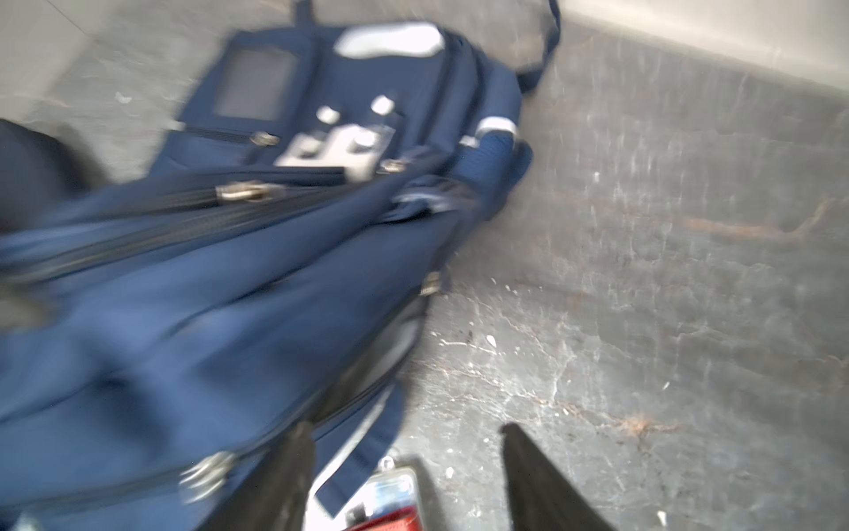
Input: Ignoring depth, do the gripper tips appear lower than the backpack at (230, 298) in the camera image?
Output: yes
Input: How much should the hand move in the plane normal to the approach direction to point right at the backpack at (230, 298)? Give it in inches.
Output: left 2.8 inches and up 1.1 inches
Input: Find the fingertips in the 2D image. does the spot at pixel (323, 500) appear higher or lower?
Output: lower
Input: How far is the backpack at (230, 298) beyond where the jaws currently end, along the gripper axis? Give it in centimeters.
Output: 3.3 centimeters
